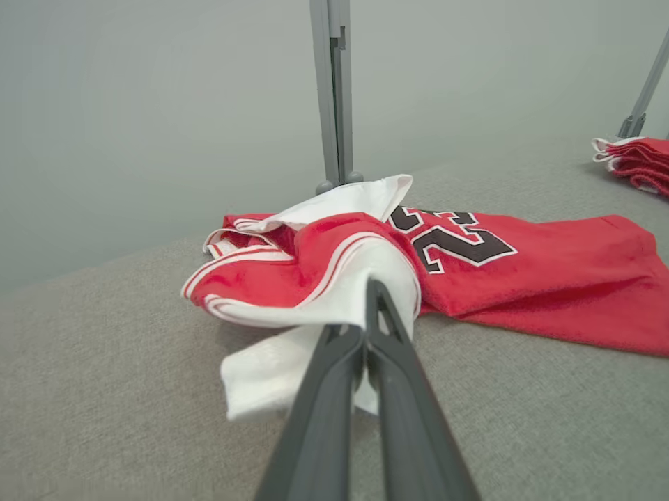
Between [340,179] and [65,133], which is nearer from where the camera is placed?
[65,133]

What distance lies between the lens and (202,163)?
0.598 metres

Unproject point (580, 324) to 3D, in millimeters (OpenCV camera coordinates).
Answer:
(166, 50, 212)

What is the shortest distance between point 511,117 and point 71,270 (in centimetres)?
96.5

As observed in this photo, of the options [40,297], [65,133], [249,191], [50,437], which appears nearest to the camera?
[50,437]

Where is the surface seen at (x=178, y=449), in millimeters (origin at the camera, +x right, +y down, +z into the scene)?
(-84, 107, 185)

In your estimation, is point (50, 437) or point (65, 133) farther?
point (65, 133)

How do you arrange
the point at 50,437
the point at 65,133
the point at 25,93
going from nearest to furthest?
the point at 50,437
the point at 25,93
the point at 65,133

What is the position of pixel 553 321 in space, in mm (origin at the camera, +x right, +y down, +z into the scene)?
(148, 48, 216)

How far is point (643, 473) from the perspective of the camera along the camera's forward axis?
151 millimetres

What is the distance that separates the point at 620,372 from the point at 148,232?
0.669 meters

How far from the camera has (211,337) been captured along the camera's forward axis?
24.5 centimetres

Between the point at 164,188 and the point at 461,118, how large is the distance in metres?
0.621

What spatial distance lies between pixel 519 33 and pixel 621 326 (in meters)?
0.733

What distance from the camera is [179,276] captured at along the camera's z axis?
0.310 m

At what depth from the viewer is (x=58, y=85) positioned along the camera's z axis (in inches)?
18.66

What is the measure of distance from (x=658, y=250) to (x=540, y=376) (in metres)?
0.196

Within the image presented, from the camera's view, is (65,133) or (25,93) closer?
(25,93)

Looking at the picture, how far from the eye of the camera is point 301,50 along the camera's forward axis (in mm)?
563

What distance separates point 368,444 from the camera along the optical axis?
6.79 inches

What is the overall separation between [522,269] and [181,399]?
23.3 centimetres

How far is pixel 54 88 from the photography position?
1.555ft

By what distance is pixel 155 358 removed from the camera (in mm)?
237
